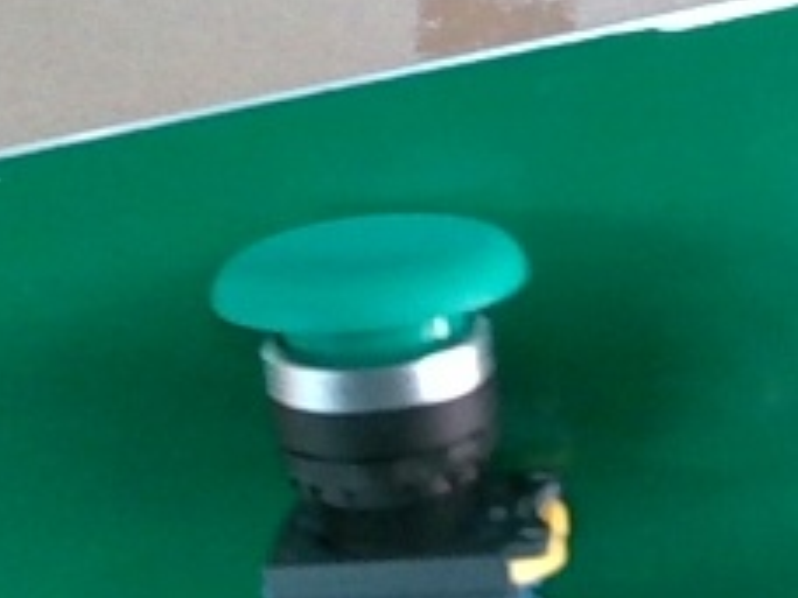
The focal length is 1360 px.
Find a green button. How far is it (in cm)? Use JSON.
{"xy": [358, 288], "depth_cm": 17.2}
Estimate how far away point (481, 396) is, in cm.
17.0
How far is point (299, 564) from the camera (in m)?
0.161
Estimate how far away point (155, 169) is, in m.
0.187
